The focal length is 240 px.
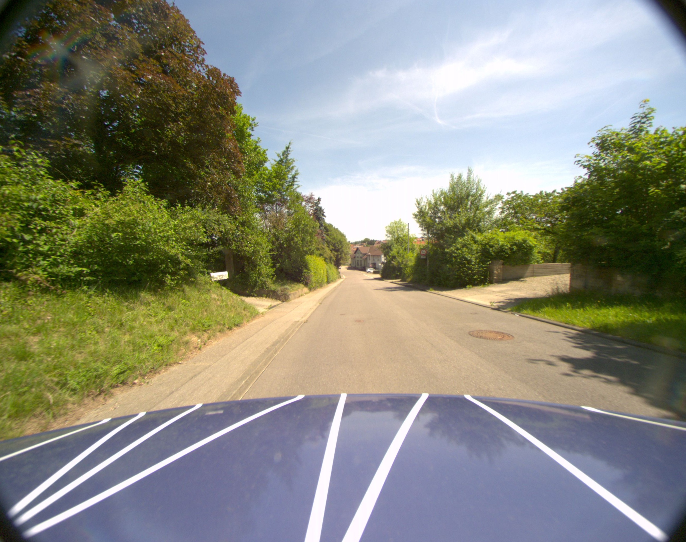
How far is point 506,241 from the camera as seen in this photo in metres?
13.7

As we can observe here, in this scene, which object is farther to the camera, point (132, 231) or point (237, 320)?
point (237, 320)

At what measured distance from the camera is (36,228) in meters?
3.92

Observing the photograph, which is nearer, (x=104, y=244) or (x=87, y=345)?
(x=87, y=345)

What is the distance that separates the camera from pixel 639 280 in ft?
22.3

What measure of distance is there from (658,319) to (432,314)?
16.4ft

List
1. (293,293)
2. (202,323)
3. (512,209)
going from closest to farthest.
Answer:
(202,323) → (293,293) → (512,209)

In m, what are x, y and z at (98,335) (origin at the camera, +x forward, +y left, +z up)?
(3.60, 3.67, -0.92)

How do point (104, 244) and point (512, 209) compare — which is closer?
point (104, 244)

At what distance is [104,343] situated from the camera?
3478mm

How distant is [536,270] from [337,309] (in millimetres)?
12120

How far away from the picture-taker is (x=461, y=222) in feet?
50.9

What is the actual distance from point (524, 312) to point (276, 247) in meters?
11.7

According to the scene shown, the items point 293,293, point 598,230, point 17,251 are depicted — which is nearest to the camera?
point 17,251

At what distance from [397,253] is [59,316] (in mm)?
37718

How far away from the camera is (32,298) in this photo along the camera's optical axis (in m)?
3.42

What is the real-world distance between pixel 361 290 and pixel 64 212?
16689 millimetres

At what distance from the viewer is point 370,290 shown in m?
19.2

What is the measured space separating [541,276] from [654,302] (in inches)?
335

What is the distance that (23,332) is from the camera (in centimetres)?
295

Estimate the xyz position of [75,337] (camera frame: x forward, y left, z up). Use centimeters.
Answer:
(330, 369, -87)

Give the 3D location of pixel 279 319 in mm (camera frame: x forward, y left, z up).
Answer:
(8220, 2210, -1574)

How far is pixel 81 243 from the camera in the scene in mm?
3799
